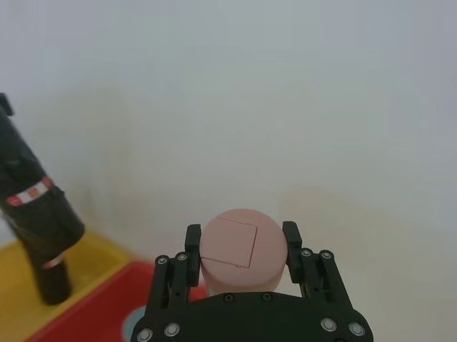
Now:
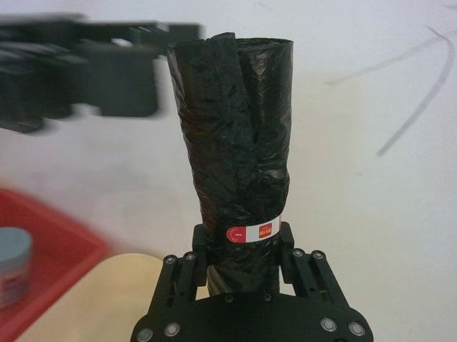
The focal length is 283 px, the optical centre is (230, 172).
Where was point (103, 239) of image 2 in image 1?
hidden
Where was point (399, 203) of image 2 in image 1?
out of view
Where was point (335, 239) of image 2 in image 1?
out of view
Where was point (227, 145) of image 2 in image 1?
moved
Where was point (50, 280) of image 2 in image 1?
out of view
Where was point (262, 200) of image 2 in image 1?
moved
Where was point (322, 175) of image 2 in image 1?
out of view
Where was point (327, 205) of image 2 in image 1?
out of view
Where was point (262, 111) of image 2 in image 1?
moved
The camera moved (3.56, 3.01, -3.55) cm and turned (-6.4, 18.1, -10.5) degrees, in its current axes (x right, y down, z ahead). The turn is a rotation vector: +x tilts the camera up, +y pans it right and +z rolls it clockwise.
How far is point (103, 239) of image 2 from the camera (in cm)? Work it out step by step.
Same point in image 1: hidden, so can't triangulate
Estimated depth: about 38.9 cm
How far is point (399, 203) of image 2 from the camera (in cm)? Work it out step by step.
Same point in image 1: out of view, so can't triangulate
Estimated depth: about 27.7 cm
